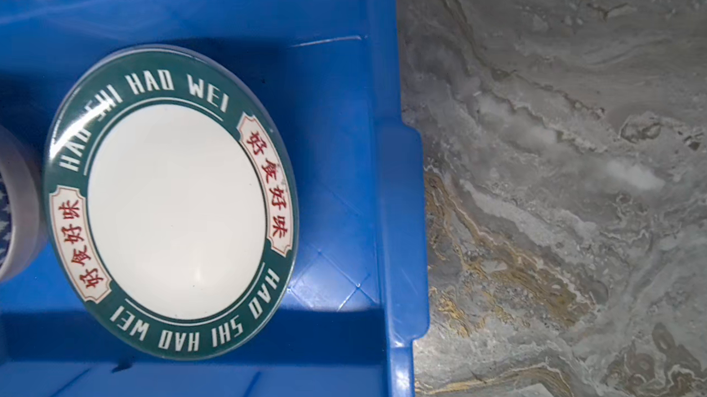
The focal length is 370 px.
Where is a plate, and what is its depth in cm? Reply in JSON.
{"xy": [170, 191], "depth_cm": 24.1}
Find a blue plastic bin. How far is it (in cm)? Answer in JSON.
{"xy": [0, 381], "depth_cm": 30.3}
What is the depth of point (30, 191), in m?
0.242
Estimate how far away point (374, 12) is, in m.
0.152
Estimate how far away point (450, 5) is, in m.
0.232
